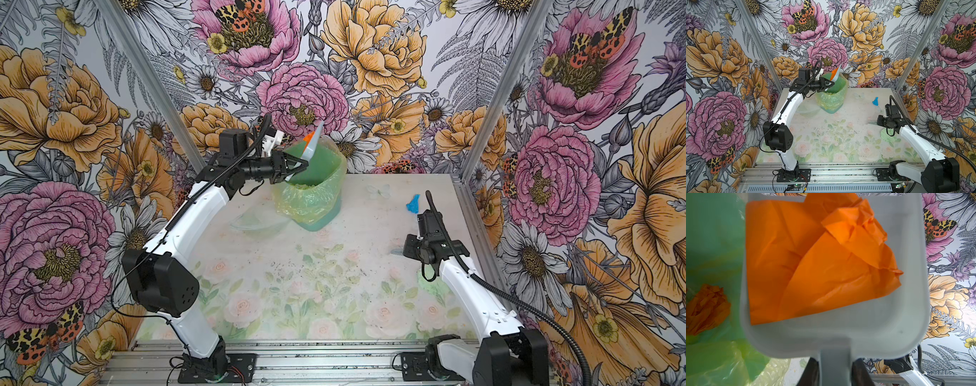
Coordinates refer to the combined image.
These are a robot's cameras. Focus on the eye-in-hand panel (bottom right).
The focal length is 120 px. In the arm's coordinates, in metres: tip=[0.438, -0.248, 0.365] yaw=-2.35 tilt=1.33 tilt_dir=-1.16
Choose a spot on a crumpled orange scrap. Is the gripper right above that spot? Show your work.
Crumpled orange scrap: at (706, 308)
Spot straight below the gripper: (767, 360)
Error right in the picture ≈ -0.045 m
Error up in the picture ≈ 0.090 m
Picture right, in the arm's axes = (cos(yaw), sin(yaw)) = (cos(-2.35), sin(-2.35)) = (-0.703, -0.711)
Picture up, in the arm's axes = (-sin(yaw), cos(yaw)) = (0.711, -0.703)
Move = error right × picture right + error up × picture up = -0.045 × (-0.703, -0.711) + 0.090 × (0.711, -0.703) = (0.096, -0.031) m
Goal = tip + move = (0.438, -0.248) + (0.096, -0.031) = (0.534, -0.279) m
Distance to move = √(0.096² + (-0.031)²) = 0.101 m
Lined up (within 0.02 m)? 0.101 ≥ 0.02, so no
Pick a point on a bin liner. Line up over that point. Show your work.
Bin liner: at (697, 234)
Spot straight below the gripper: (767, 360)
Error right in the picture ≈ -0.118 m
Error up in the picture ≈ 0.155 m
Picture right, in the arm's axes = (cos(yaw), sin(yaw)) = (cos(-2.35), sin(-2.35)) = (-0.703, -0.711)
Picture up, in the arm's axes = (-sin(yaw), cos(yaw)) = (0.711, -0.703)
Move = error right × picture right + error up × picture up = -0.118 × (-0.703, -0.711) + 0.155 × (0.711, -0.703) = (0.193, -0.025) m
Goal = tip + move = (0.438, -0.248) + (0.193, -0.025) = (0.631, -0.273) m
Distance to move = √(0.193² + (-0.025)²) = 0.195 m
Lined up already (within 0.02 m)? 0.195 ≥ 0.02, so no
